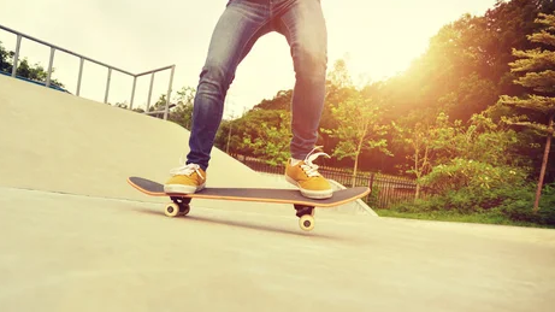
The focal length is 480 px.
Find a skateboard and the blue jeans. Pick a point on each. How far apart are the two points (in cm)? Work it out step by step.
Skateboard: at (251, 195), depth ≈ 163.8 cm
Blue jeans: at (242, 40), depth ≈ 160.0 cm
Gap in the image plane ≈ 52.3 cm
Depth gap = 163.8 − 160.0 = 3.8 cm
Total distance = √(gap in the image plane² + depth gap²) = √(52.3² + 3.8²) = 52.4 cm
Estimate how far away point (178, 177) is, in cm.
159.2
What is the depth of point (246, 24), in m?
1.60
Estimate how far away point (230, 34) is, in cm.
158.2
